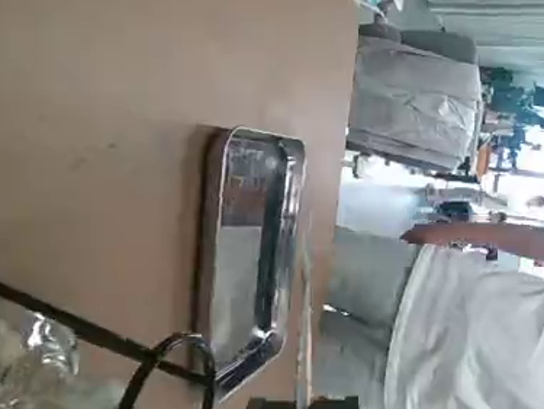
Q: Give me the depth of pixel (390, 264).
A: 106.6 cm, roughly.
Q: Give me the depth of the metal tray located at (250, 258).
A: 61.9 cm, roughly.
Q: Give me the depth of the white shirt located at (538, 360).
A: 88.6 cm, roughly.
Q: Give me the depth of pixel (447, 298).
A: 99.5 cm, roughly.
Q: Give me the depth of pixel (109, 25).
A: 37.5 cm, roughly.
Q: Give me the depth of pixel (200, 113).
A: 48.8 cm, roughly.
